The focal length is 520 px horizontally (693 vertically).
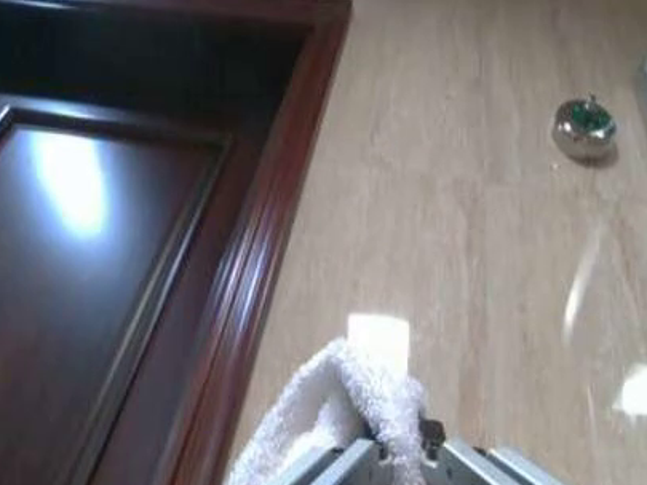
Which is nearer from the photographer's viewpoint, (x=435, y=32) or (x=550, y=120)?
(x=550, y=120)

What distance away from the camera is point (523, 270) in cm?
63.5

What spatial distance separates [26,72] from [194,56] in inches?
14.52

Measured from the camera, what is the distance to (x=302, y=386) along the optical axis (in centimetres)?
22.2

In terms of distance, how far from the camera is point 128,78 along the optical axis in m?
1.12

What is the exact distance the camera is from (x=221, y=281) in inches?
25.09

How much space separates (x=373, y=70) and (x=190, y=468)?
61.9cm

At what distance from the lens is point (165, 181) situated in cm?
93.8

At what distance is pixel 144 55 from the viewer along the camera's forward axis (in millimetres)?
1090

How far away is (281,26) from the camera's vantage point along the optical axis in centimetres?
102.0

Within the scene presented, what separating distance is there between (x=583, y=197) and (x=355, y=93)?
1.276 ft

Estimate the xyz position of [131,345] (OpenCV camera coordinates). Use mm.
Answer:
(-259, 106, 733)

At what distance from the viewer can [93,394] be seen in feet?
2.27

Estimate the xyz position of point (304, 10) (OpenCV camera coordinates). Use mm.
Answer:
(-35, -342, 1039)

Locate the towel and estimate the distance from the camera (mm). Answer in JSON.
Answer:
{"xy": [337, 407], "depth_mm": 216}

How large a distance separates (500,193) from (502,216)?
37 mm

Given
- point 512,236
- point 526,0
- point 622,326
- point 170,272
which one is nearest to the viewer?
point 622,326

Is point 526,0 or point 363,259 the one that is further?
point 526,0
